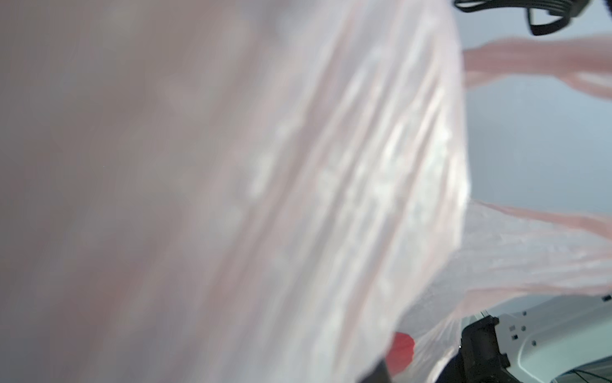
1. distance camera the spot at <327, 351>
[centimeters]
approx. 6.8 cm
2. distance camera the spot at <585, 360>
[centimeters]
approx. 29.2 cm
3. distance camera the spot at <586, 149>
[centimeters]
approx. 45.6 cm
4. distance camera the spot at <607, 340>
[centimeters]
approx. 27.1 cm
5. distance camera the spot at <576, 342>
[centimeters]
approx. 28.5 cm
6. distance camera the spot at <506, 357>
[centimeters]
approx. 32.9 cm
